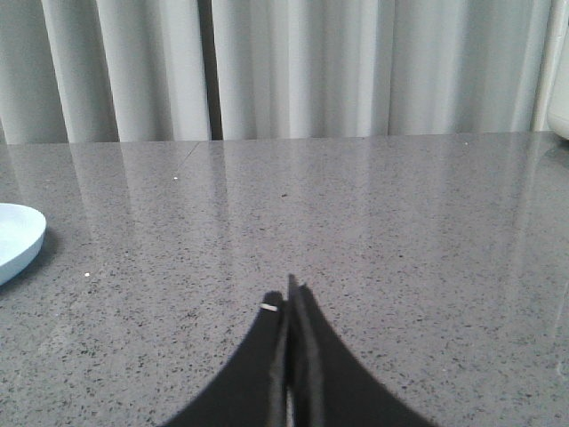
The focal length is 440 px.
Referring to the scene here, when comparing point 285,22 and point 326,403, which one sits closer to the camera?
point 326,403

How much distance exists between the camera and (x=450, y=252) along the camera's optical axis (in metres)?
0.351

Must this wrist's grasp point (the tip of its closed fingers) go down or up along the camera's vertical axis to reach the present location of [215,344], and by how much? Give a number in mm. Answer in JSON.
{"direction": "down", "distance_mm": 50}

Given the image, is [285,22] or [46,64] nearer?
[285,22]

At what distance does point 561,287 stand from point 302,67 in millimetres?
489

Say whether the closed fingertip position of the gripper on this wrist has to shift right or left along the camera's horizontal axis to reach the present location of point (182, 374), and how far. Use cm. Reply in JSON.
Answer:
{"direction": "left", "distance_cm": 5.5}

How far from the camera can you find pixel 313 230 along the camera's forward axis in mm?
393

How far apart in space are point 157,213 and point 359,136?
40.4 centimetres

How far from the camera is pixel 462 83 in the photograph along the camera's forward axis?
0.702 m

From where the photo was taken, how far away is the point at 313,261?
1.119 ft

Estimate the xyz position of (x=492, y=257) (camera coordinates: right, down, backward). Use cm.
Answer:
(16.3, 4.2, -34.0)

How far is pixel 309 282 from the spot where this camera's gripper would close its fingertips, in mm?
198

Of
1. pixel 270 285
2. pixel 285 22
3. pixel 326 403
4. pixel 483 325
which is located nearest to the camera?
pixel 326 403

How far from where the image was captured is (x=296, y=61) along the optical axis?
67.6cm

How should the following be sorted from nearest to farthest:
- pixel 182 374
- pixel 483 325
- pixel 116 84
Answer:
pixel 182 374, pixel 483 325, pixel 116 84

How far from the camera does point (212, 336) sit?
26.1 cm

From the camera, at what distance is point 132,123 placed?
0.735 meters

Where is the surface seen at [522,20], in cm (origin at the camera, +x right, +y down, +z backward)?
(36.2, -27.5, -66.4)

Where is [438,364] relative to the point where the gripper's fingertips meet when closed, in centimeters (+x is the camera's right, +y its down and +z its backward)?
(8.1, 5.4, -11.8)

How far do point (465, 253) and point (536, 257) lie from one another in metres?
0.052

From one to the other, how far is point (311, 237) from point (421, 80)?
448 millimetres

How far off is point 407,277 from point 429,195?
0.583 ft

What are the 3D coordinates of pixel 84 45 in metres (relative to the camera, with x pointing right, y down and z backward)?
(-0.314, -0.250, -0.701)

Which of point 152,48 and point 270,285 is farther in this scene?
point 152,48

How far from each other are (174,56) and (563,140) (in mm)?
610

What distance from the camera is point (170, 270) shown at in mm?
334

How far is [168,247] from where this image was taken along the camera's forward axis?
1.217 feet
